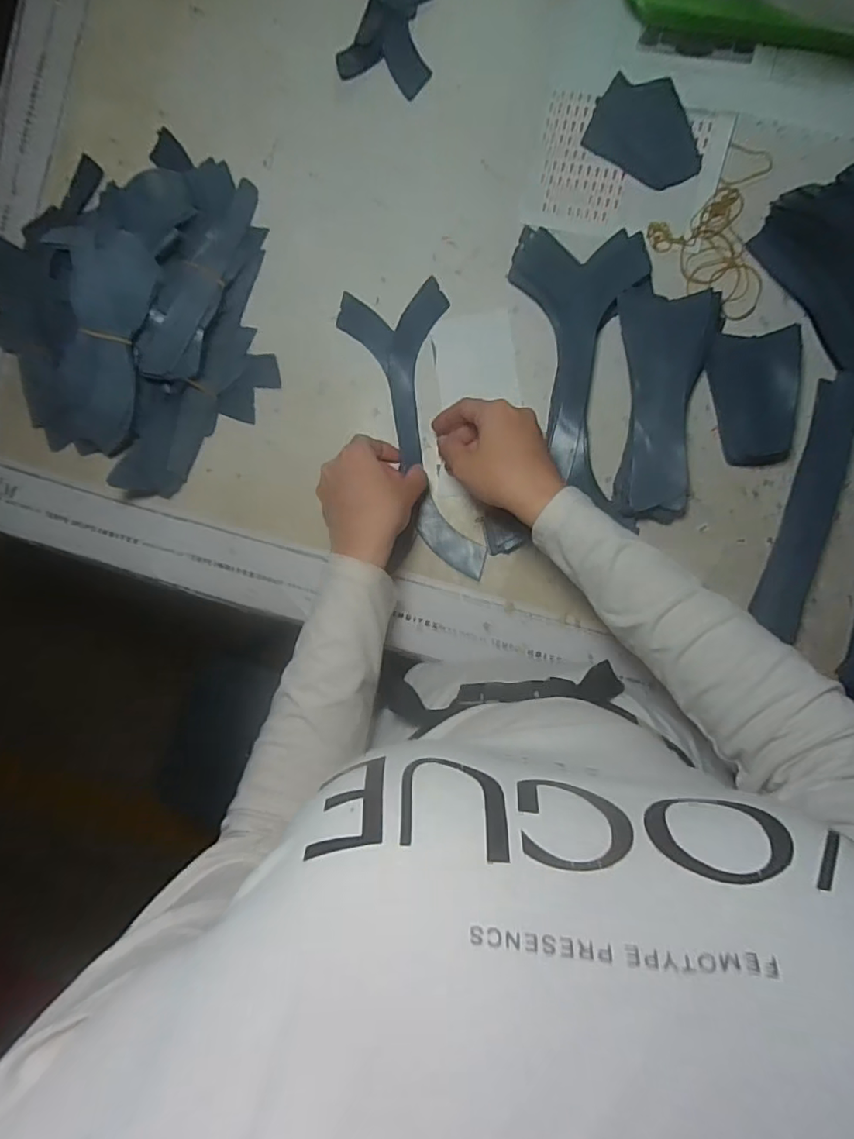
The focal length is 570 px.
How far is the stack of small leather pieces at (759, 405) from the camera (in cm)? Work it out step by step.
Opposite edges: (754, 335), (753, 467)
Real size: about 10.0 cm
Apparent size = sqrt((754 - 753)^2 + (467 - 335)^2) = 132 px
Depth = focal length * real size / apparent size = 570 * 10.0 / 132 = 43.2 cm
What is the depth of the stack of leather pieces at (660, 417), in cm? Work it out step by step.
Opposite edges: (671, 299), (664, 521)
Real size: about 17.4 cm
Apparent size = sqrt((671 - 664)^2 + (521 - 299)^2) = 222 px
Depth = focal length * real size / apparent size = 570 * 17.4 / 222 = 44.7 cm
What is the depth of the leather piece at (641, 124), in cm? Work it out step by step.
Opposite edges: (596, 101), (701, 165)
Real size: about 9.8 cm
Apparent size = sqrt((701 - 596)^2 + (165 - 101)^2) = 123 px
Depth = focal length * real size / apparent size = 570 * 9.8 / 123 = 45.4 cm
